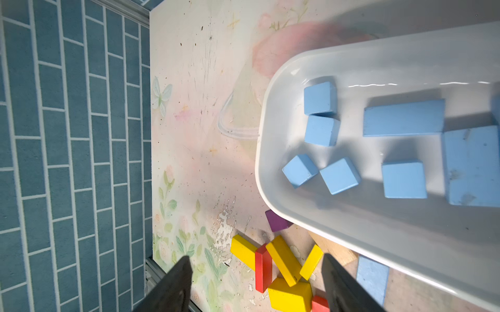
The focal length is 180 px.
- the blue block located at (x=417, y=118) vertical displacement from gripper boresight, wrist camera (inches): up by 2
- sideways offset of the blue block located at (x=417, y=118) from fingertips (inches): right by 6
- the smooth white plastic tub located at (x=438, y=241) left or right of hand: right
- camera range to the smooth white plastic tub (inches): 7
